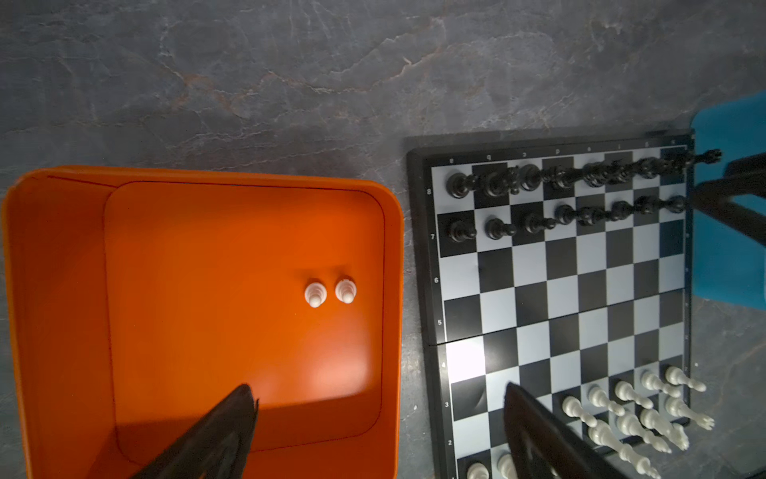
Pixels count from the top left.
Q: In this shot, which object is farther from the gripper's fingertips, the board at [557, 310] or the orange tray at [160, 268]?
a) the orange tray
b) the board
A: b
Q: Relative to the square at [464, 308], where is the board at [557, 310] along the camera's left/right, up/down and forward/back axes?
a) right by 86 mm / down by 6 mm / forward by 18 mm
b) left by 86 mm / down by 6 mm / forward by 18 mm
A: a
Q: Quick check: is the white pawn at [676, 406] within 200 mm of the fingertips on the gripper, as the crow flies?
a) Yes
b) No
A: b
